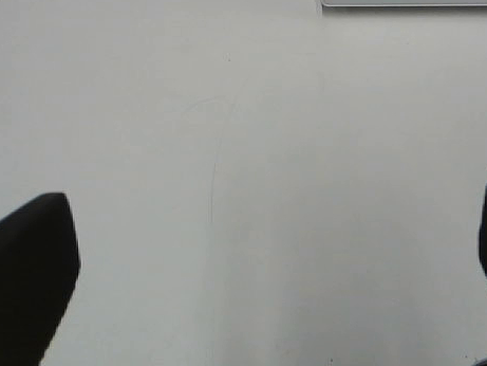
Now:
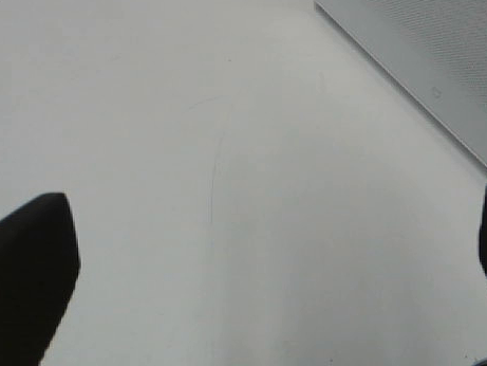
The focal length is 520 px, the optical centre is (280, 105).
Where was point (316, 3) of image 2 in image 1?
[321, 4]
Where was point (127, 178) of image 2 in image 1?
[127, 178]
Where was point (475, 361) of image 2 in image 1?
[476, 361]
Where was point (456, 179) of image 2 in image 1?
[456, 179]
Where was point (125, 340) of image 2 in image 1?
[125, 340]
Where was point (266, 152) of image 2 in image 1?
[266, 152]
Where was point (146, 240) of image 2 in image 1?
[146, 240]
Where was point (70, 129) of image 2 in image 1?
[70, 129]
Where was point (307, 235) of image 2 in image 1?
[308, 235]
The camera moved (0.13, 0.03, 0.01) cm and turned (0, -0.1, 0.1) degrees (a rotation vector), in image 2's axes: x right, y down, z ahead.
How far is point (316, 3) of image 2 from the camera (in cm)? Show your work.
In image 1: (321, 4)
Lens distortion: small
Without the rotation = (321, 4) rotated by (0, 0.1, -0.1) degrees = (322, 4)
Parallax in x = 322 - 316 = 6 px, too small to triangulate
Depth: about 56.0 cm
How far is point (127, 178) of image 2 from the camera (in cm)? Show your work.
In image 1: (127, 178)
Lens distortion: small
Without the rotation = (127, 178) rotated by (0, 0.1, -0.1) degrees = (128, 178)
Parallax in x = 128 - 127 = 1 px, too small to triangulate
Depth: about 42.1 cm
